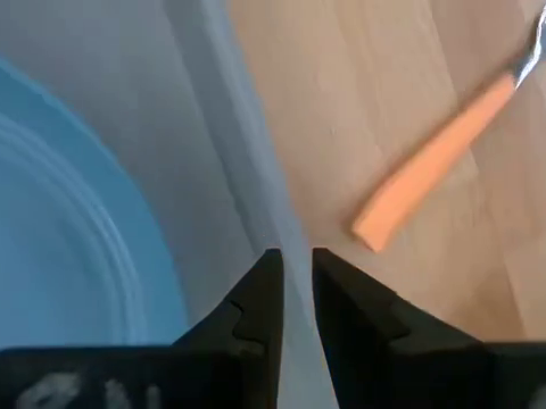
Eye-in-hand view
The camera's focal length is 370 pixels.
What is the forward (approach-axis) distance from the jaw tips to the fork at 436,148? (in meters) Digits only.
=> 0.090
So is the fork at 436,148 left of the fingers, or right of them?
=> right
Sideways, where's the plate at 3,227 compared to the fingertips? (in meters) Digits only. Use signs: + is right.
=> -0.128
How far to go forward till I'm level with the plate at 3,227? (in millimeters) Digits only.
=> 51
